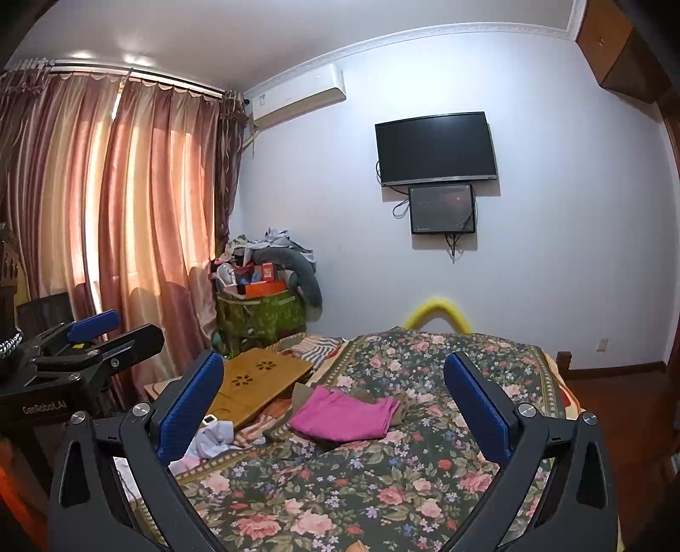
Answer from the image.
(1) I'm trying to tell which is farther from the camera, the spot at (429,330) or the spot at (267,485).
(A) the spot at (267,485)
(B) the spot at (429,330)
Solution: (B) the spot at (429,330)
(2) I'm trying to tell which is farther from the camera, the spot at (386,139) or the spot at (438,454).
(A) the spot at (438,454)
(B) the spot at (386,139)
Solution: (B) the spot at (386,139)
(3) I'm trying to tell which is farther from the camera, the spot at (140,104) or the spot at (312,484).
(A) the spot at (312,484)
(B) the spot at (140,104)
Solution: (B) the spot at (140,104)
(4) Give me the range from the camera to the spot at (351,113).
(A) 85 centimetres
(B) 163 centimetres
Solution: (B) 163 centimetres
